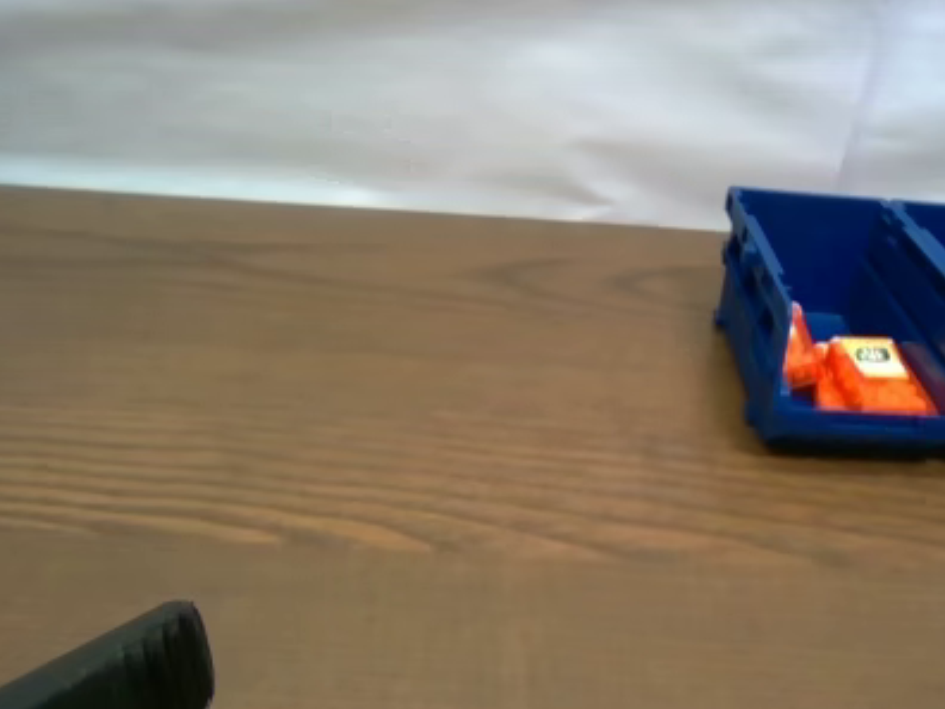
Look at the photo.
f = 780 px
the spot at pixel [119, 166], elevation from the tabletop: 24 millimeters
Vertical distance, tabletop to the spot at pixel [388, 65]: 110 millimeters
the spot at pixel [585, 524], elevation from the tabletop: 0 millimeters
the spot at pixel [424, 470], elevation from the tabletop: 0 millimeters
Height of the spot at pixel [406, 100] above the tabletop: 86 millimeters
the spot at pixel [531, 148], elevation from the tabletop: 58 millimeters
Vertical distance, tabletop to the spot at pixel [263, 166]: 31 millimeters
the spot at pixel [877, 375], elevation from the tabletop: 35 millimeters
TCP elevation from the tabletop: 162 millimeters
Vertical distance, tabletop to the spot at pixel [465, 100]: 89 millimeters
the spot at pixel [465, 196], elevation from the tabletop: 17 millimeters
